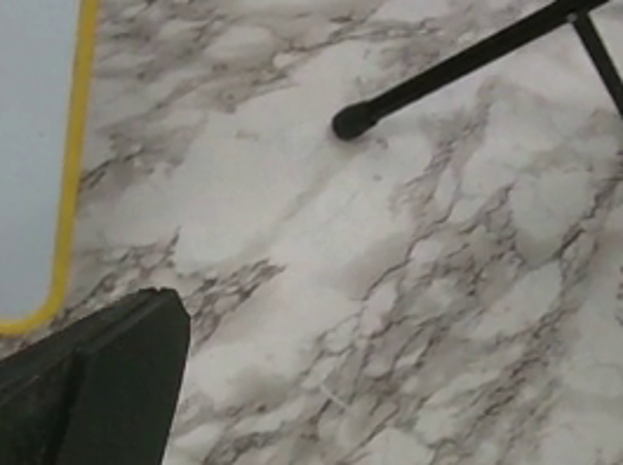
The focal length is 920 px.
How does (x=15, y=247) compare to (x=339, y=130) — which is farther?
(x=339, y=130)

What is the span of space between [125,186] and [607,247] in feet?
0.93

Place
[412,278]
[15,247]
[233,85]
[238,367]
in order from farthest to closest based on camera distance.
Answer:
[233,85], [412,278], [238,367], [15,247]

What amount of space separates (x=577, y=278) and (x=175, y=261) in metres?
0.23

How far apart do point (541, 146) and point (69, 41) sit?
0.31 metres

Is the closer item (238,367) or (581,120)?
(238,367)

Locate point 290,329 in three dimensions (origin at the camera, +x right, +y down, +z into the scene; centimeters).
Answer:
(-0.9, 5.0, 49.0)

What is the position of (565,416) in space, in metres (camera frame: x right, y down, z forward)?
(0.139, 0.102, 0.494)

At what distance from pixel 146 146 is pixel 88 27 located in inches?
5.80

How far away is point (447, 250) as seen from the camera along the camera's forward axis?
528 millimetres

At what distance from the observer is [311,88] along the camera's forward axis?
56.1 centimetres

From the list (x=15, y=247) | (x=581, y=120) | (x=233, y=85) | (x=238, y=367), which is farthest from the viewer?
(x=581, y=120)

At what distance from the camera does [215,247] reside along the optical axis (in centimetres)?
50.3

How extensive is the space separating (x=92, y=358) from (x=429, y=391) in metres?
0.38

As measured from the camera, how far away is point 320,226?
520mm

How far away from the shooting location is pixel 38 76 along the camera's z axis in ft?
1.27

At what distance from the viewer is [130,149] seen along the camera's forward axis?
520mm

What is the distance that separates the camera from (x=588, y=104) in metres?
0.60

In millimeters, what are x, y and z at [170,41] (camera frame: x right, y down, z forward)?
(-80, -112, 557)

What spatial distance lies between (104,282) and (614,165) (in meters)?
0.32

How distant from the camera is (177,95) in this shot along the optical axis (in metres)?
0.54

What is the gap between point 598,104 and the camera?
601 mm

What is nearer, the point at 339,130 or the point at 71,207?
the point at 71,207
